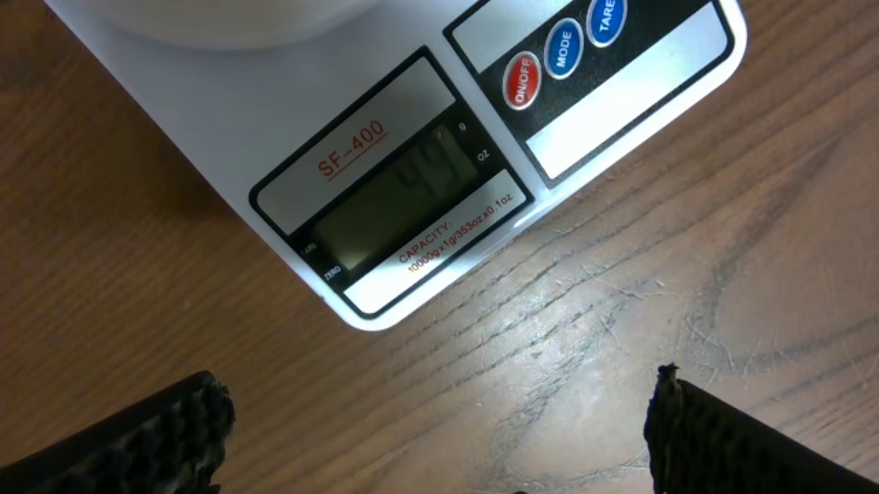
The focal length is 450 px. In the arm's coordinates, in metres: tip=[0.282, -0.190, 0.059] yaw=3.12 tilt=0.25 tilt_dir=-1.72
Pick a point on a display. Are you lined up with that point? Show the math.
Display: pixel (414, 190)
Where the gripper would land: (433, 299)
Error right in the picture ≈ -0.006 m
Error up in the picture ≈ 0.042 m
Picture right, in the arm's axes = (cos(yaw), sin(yaw)) = (cos(3.12), sin(3.12)) = (-1.000, 0.022)
Picture up, in the arm's axes = (-sin(yaw), cos(yaw)) = (-0.022, -1.000)
Move = error right × picture right + error up × picture up = -0.006 × (-1.000, 0.022) + 0.042 × (-0.022, -1.000) = (0.005, -0.042) m
New position = tip + move = (0.282, -0.190) + (0.005, -0.042) = (0.287, -0.232) m
Distance to move = √(0.005² + (-0.042)²) = 0.042 m
Lined up (within 0.02 m)? 0.042 ≥ 0.02, so no
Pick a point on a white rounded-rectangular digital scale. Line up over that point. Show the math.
White rounded-rectangular digital scale: pixel (392, 137)
Where the gripper would land: (433, 299)
Error right in the picture ≈ -0.012 m
Error up in the picture ≈ 0.057 m
Picture right, in the arm's axes = (cos(yaw), sin(yaw)) = (cos(3.12), sin(3.12)) = (-1.000, 0.022)
Picture up, in the arm's axes = (-sin(yaw), cos(yaw)) = (-0.022, -1.000)
Move = error right × picture right + error up × picture up = -0.012 × (-1.000, 0.022) + 0.057 × (-0.022, -1.000) = (0.011, -0.057) m
New position = tip + move = (0.282, -0.190) + (0.011, -0.057) = (0.293, -0.247) m
Distance to move = √(0.011² + (-0.057)²) = 0.058 m
Lined up before moving (within 0.02 m)? 0.058 ≥ 0.02, so no
